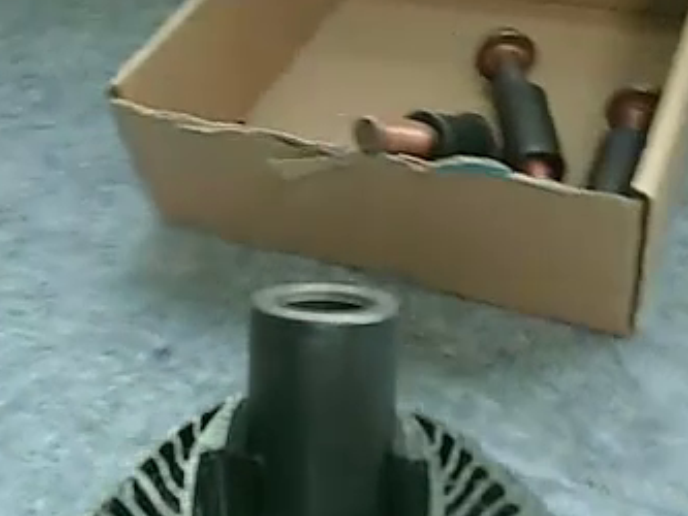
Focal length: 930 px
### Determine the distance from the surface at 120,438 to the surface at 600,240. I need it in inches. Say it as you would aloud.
Five inches

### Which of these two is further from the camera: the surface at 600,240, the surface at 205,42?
The surface at 205,42

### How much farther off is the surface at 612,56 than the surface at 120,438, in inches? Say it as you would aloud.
Three inches

